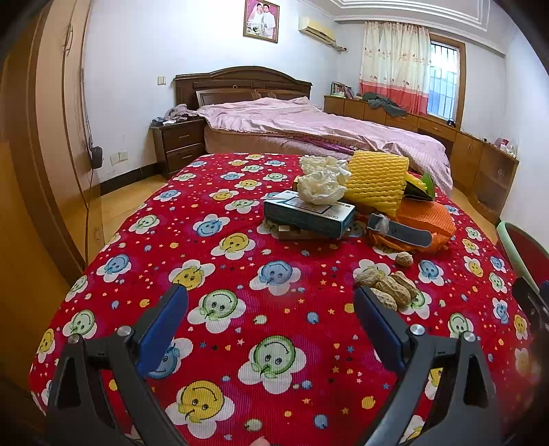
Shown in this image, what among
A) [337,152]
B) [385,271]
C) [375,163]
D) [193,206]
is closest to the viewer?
[385,271]

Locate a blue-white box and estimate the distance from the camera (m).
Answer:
(309, 214), 0.201 m

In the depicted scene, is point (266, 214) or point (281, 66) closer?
point (266, 214)

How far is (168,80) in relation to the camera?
148.2cm

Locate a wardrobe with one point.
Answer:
(41, 137)

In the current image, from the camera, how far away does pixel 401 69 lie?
2.160 metres

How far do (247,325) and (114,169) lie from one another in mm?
2098

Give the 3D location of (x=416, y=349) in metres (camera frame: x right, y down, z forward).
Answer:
(0.052, 0.044, 0.054)

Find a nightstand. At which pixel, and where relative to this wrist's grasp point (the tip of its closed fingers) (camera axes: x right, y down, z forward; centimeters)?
(178, 144), offset (-80.0, -74.3, 146.6)

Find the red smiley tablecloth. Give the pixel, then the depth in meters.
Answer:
(240,309), 0.143 meters

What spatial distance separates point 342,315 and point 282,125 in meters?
1.316

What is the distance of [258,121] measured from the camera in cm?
138.6

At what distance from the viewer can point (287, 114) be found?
1911 mm

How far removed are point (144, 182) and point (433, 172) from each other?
2182 mm

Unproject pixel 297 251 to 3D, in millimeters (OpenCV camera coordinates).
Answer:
(24, 24, 197)

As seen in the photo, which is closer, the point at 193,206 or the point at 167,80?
the point at 193,206

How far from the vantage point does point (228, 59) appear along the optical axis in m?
1.771

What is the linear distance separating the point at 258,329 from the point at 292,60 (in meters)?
3.329

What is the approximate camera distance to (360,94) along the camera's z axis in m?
2.896

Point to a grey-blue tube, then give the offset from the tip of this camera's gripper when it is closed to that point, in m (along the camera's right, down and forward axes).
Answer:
(400, 232), offset (0.135, -0.029, 0.062)

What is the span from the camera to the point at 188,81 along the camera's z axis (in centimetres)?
160.2

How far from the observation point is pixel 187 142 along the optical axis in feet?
5.369
